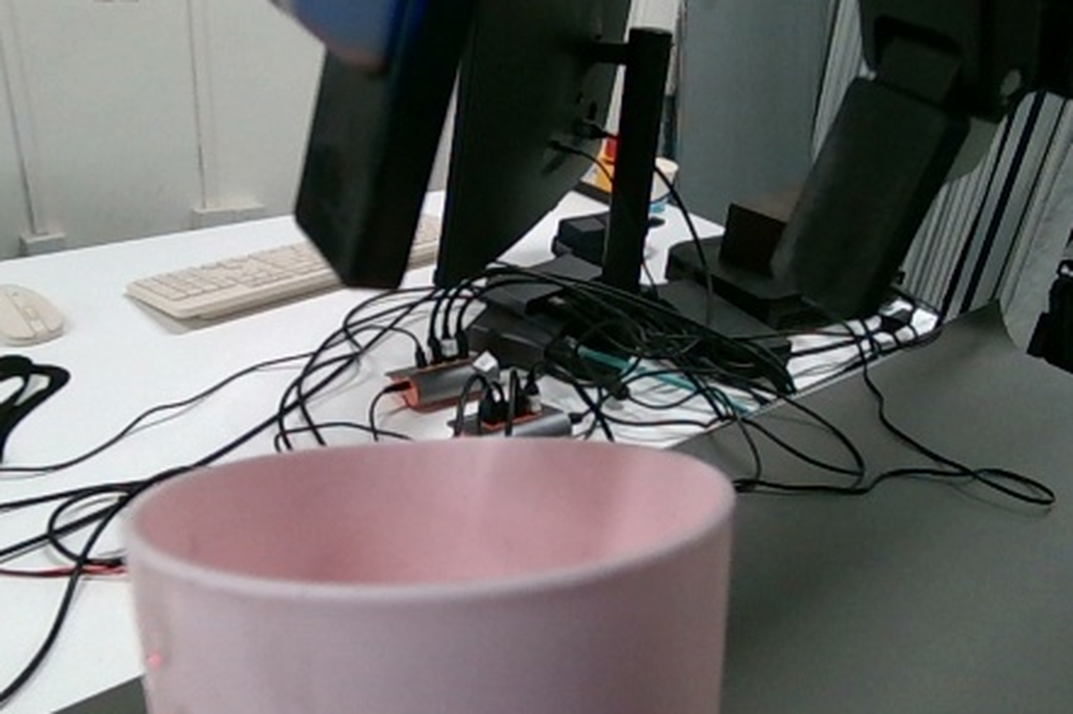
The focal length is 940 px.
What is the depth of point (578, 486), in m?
0.144
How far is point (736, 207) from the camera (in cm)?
113.5
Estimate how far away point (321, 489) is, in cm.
13.9
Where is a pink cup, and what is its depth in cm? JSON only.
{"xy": [435, 659], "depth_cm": 8.1}
